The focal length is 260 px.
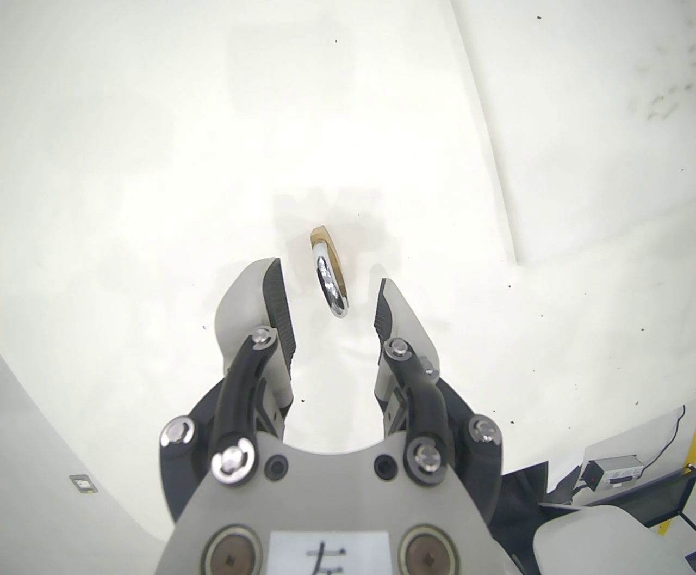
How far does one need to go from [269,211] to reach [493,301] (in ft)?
0.54

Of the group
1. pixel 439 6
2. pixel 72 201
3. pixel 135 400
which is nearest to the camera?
pixel 439 6

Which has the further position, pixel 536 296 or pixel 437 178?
pixel 536 296

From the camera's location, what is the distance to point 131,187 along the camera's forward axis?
0.15 m

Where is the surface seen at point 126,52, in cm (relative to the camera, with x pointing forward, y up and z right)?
(12.8, 12.9, -11.7)

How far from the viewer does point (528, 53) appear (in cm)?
13.2

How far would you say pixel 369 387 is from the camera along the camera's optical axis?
0.21 m

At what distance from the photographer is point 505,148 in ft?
0.49

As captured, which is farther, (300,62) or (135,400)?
(135,400)

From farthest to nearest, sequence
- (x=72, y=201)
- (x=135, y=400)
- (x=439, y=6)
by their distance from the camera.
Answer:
(x=135, y=400), (x=72, y=201), (x=439, y=6)

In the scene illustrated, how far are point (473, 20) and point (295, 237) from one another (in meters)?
0.15

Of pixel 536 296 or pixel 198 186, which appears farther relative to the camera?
pixel 536 296

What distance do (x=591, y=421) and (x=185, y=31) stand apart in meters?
0.43

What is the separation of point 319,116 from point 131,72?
4.23 inches

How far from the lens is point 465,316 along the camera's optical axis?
18.6 cm

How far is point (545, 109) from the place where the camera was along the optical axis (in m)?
0.14

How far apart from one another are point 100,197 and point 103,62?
0.08m

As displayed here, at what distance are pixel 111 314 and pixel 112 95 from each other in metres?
0.14

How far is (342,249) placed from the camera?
16.8 centimetres

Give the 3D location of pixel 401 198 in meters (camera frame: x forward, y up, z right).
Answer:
(0.158, 0.055, 0.039)

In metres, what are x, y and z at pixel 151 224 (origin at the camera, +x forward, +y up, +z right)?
(0.160, 0.040, -0.118)

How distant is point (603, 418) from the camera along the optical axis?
228mm

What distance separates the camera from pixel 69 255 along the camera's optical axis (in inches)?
6.49
